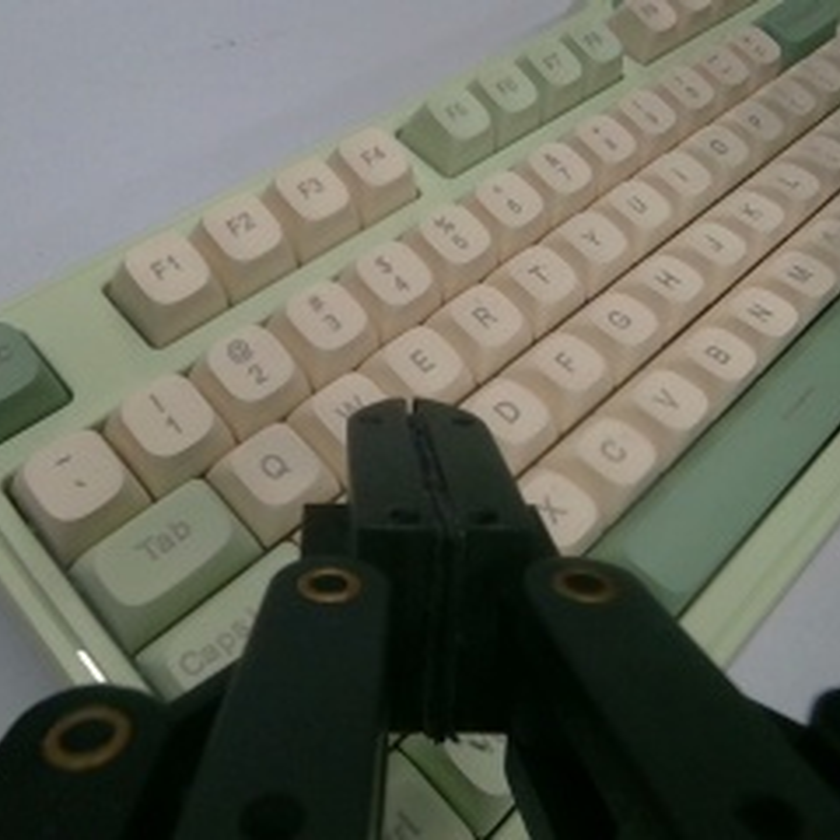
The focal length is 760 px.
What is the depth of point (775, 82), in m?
0.219
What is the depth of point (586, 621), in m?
0.064
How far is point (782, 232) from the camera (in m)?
0.188
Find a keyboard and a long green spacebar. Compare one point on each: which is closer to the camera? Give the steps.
Keyboard: pixel (642, 250), depth ~ 18.1 cm
Long green spacebar: pixel (677, 537), depth ~ 13.8 cm
Compare the depths: 13.8 < 18.1
Closer: long green spacebar
